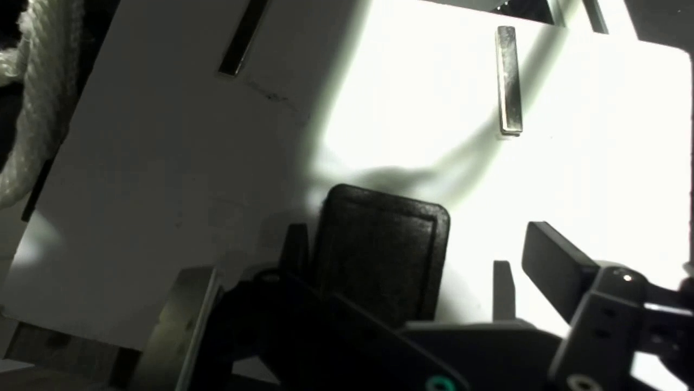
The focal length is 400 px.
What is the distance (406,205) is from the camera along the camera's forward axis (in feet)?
0.537

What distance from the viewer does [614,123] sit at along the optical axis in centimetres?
20.5

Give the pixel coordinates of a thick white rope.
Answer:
(41, 98)

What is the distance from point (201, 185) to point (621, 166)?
209 mm

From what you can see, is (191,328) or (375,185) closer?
(191,328)

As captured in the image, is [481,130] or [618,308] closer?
[618,308]

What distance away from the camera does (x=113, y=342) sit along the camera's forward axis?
175 millimetres

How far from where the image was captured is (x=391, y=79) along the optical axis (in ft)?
0.690

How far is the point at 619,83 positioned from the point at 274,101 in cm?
18.2

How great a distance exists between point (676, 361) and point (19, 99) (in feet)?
1.201

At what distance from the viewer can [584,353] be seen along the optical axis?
0.077m

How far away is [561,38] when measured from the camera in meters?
0.215

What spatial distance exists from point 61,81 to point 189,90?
0.255 feet

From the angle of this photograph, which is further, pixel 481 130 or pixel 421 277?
pixel 481 130

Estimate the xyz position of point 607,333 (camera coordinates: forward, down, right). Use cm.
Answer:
(8.5, 2.9, 5.6)

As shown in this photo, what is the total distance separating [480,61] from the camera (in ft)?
0.698

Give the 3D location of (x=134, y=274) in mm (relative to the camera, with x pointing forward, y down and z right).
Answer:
(183, 36, -98)

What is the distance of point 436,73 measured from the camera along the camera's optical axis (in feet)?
0.693
